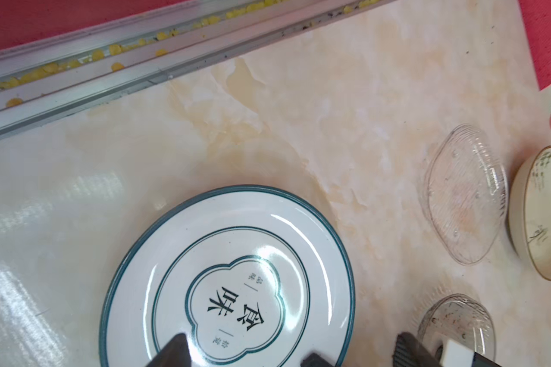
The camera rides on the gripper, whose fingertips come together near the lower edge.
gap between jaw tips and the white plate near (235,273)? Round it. roughly 5 inches
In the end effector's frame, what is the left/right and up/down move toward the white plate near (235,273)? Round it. 2 inches to the left; 3 inches down
